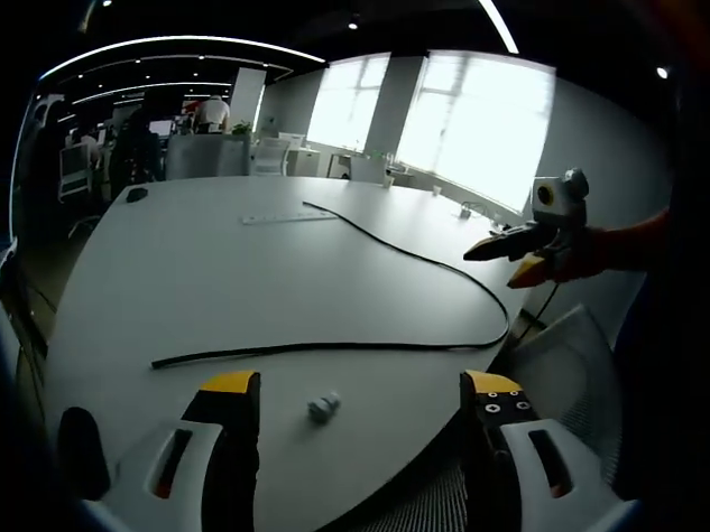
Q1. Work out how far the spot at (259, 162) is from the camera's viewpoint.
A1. 287.5 cm

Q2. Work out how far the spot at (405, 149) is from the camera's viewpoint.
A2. 302.4 cm

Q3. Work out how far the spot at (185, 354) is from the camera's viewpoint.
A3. 21.2 cm

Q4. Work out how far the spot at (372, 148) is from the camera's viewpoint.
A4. 343.4 cm

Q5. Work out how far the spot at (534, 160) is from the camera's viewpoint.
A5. 174.4 cm

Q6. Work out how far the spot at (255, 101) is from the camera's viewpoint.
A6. 498.0 cm

